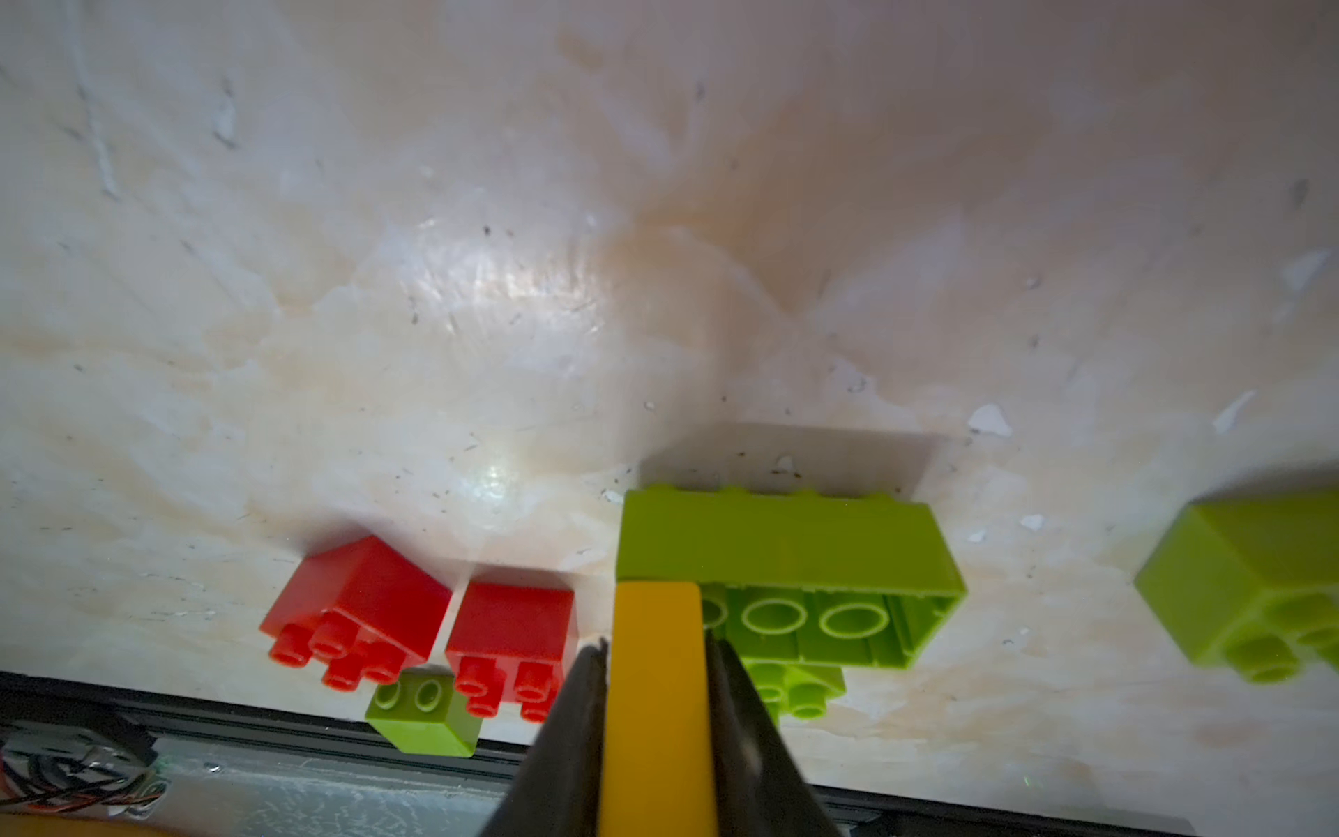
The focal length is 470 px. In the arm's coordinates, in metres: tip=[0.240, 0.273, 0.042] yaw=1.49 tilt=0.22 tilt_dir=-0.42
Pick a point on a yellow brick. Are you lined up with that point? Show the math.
Yellow brick: at (655, 732)
Spot straight below the gripper: (665, 539)
Gap right in the picture ≈ 0.001 m
Gap up in the picture ≈ 0.020 m, after correcting for the viewing angle (in raw pixels, the point is below the landing spot)
Picture right, in the arm's axes = (cos(yaw), sin(yaw)) = (cos(1.49), sin(1.49)) = (0.081, 0.997)
Picture up, in the arm's axes = (-sin(yaw), cos(yaw)) = (-0.997, 0.081)
Move = gap right × picture right + gap up × picture up = 0.001 × (0.081, 0.997) + 0.020 × (-0.997, 0.081) = (-0.020, 0.003) m
New position = tip + move = (0.240, 0.273) + (-0.020, 0.003) = (0.220, 0.276) m
Distance to move = √((-0.020)² + 0.003²) = 0.02022 m
Lined up (within 0.02 m)? 0.02022 ≥ 0.02, so no
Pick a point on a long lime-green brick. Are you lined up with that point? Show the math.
Long lime-green brick: at (782, 543)
Spot straight below the gripper: (665, 539)
Gap right in the picture ≈ 0.023 m
Gap up in the picture ≈ 0.022 m
Picture right, in the arm's axes = (cos(yaw), sin(yaw)) = (cos(1.49), sin(1.49)) = (0.081, 0.997)
Picture up, in the arm's axes = (-sin(yaw), cos(yaw)) = (-0.997, 0.081)
Move = gap right × picture right + gap up × picture up = 0.023 × (0.081, 0.997) + 0.022 × (-0.997, 0.081) = (-0.020, 0.025) m
New position = tip + move = (0.240, 0.273) + (-0.020, 0.025) = (0.220, 0.298) m
Distance to move = √((-0.020)² + 0.025²) = 0.032 m
Lined up (within 0.02 m)? 0.032 ≥ 0.02, so no
